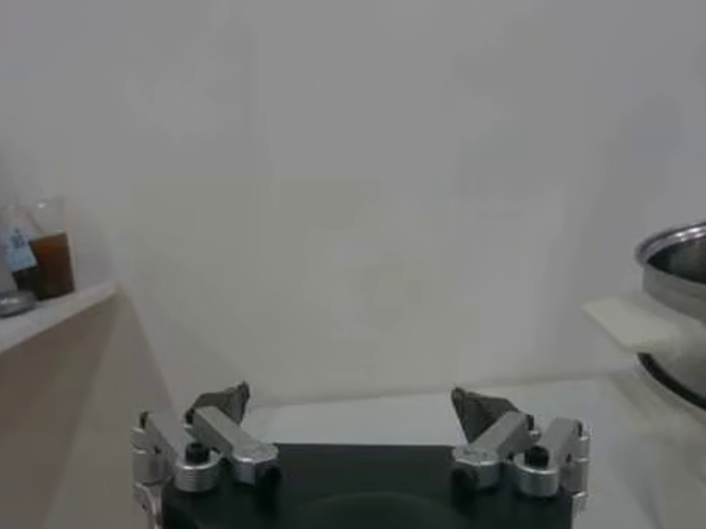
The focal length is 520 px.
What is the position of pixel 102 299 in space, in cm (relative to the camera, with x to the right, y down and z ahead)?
(-35.9, 5.0, 72.0)

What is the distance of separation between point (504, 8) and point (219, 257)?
1.525 feet

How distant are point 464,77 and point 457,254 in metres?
0.213

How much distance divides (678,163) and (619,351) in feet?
0.769

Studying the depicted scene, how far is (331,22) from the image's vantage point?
0.623 metres

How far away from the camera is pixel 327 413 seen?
662mm

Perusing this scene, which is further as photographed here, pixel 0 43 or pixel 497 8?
pixel 0 43

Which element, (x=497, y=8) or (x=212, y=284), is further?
(x=212, y=284)

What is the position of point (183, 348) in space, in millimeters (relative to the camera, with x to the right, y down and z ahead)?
(-242, 120, 724)

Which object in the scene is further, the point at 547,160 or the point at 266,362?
the point at 266,362

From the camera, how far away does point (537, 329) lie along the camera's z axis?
0.661m

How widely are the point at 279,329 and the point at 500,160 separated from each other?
0.358 metres

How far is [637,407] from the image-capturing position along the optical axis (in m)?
0.343

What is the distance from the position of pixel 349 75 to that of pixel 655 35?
1.140 ft

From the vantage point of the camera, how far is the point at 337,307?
68.6 cm

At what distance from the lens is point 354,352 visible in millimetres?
694

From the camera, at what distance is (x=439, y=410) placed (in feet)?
2.070

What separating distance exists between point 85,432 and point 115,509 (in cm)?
13.4

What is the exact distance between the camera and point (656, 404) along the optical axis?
0.336 m

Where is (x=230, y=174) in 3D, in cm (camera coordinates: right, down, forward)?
(-16.1, -11.7, 67.0)

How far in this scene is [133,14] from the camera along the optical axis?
2.120 ft
